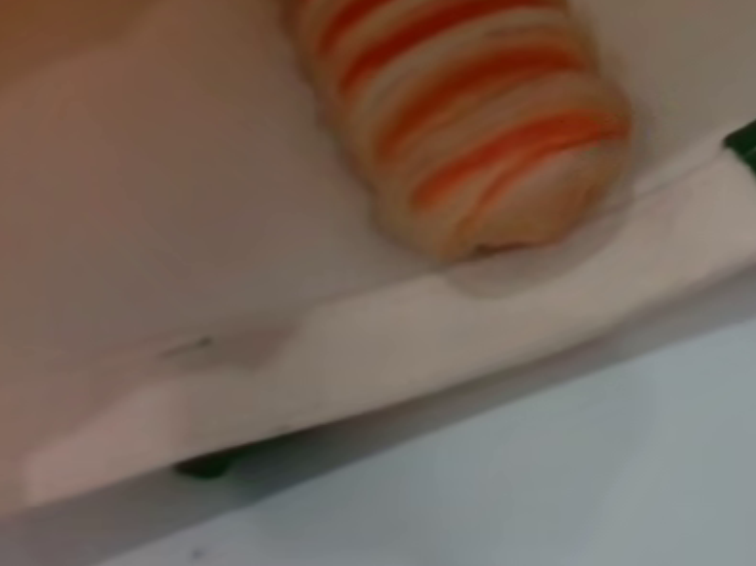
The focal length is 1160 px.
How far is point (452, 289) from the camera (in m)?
0.254
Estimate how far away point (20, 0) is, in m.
0.304
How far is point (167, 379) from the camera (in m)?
0.251
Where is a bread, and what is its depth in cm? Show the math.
Position in the image: (467, 100)
Opposite edges: (340, 134), (571, 14)
Apparent span = √((571 − 340)² + (134 − 14)²) = 260 px
Actual span ≈ 5.6 cm
Depth = focal length × actual span / apparent span = 1160 × 5.6 / 260 = 25.0 cm
